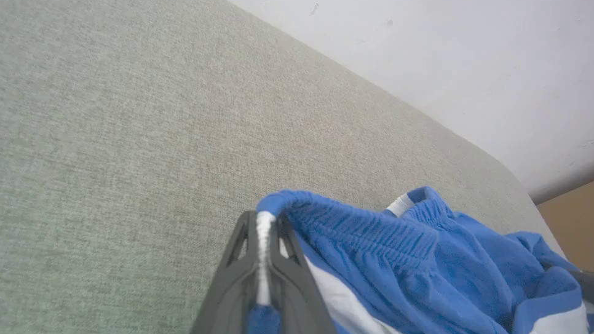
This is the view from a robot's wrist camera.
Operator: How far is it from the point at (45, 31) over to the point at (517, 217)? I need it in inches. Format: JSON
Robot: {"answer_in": 22.7}
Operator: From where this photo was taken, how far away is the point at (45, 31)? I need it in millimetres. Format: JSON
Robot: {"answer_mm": 166}
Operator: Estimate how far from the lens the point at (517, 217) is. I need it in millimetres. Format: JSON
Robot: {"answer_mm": 461}
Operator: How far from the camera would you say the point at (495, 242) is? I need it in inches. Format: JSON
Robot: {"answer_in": 9.2}
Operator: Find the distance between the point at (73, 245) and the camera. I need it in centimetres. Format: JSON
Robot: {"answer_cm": 11.5}
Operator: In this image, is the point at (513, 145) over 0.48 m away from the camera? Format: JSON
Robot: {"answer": true}
